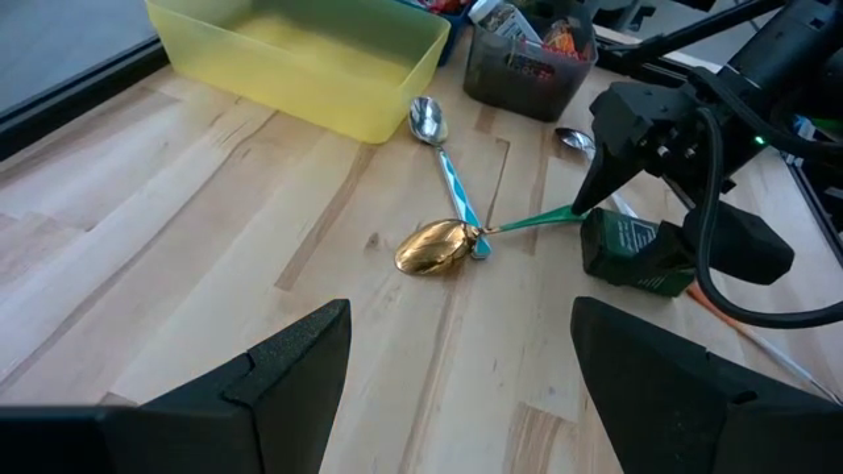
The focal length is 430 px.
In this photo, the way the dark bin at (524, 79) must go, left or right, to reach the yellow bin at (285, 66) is left.
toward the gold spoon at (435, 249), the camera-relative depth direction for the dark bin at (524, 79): closer
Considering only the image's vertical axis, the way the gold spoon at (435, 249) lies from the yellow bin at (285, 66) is down.
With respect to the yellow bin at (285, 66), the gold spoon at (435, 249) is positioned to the right in the frame.
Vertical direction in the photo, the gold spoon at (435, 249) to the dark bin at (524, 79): up.
